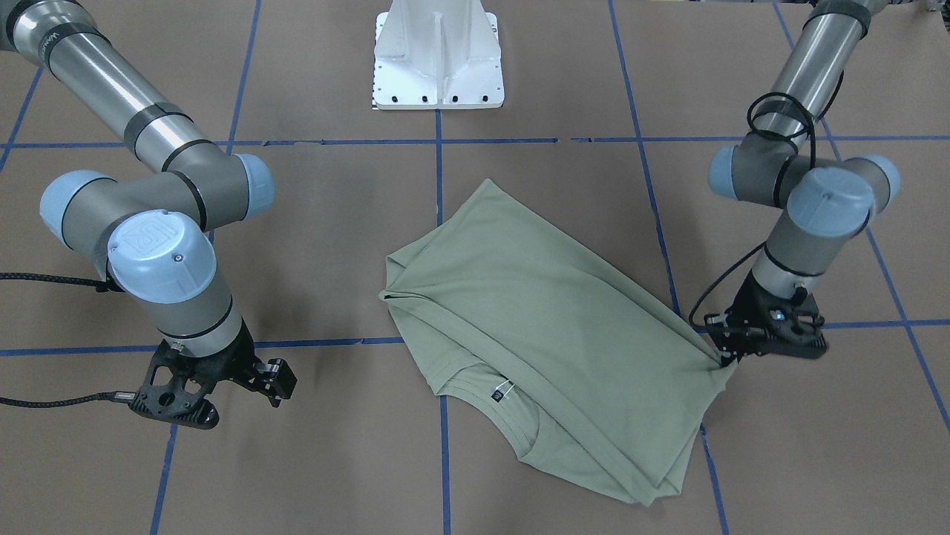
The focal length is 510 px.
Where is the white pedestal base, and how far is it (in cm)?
(429, 53), 97.6 cm
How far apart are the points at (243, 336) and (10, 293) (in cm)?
56.7
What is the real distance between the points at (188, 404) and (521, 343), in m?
0.481
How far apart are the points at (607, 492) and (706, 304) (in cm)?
35.9
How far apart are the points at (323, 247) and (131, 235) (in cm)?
45.6
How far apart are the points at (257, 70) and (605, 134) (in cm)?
72.5
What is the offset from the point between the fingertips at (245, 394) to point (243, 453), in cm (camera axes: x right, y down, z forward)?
-2.8, 10.1, 5.7
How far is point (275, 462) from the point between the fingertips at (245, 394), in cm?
12.8
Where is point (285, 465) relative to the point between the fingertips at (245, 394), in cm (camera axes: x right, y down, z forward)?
3.4, 11.7, 5.4
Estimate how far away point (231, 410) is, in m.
0.777
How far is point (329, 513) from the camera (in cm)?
72.3
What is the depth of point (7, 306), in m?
0.823
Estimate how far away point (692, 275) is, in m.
0.901
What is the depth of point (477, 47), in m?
1.047
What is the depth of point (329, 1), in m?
1.134
